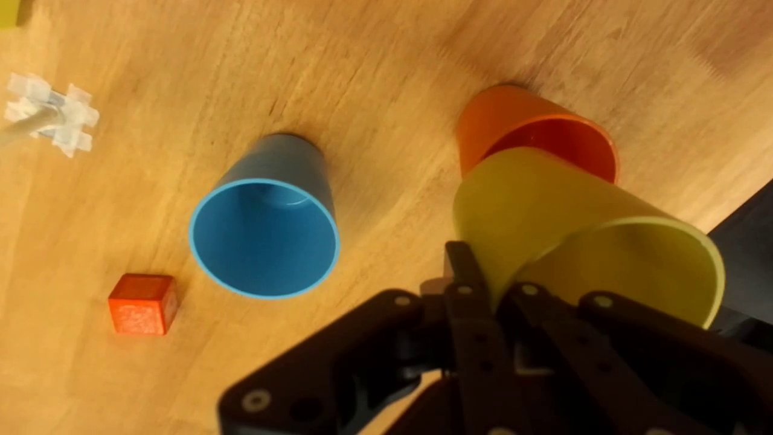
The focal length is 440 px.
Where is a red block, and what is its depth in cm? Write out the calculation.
Location: (143, 298)
Edges: (141, 333), (144, 274)
Apparent size = sqrt((144 - 141)^2 + (333 - 274)^2) = 59 px
Physical size: about 4.5 cm
Depth = focal length * physical size / apparent size = 440 * 4.5 / 59 = 33.6 cm
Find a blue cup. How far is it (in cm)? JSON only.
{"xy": [264, 240], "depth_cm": 28.3}
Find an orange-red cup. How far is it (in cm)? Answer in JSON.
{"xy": [508, 119], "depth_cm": 22.3}
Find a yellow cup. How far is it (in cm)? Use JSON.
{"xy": [559, 231], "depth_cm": 13.2}
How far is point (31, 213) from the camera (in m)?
0.308
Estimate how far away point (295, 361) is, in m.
0.096
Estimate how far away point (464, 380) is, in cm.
8.3
